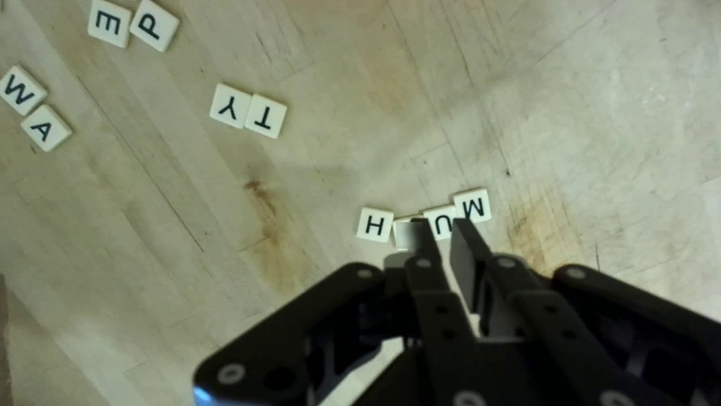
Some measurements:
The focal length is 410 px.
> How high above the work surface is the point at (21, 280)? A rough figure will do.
It's 0.00 m up.
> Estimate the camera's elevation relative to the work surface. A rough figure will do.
It's 0.23 m up.
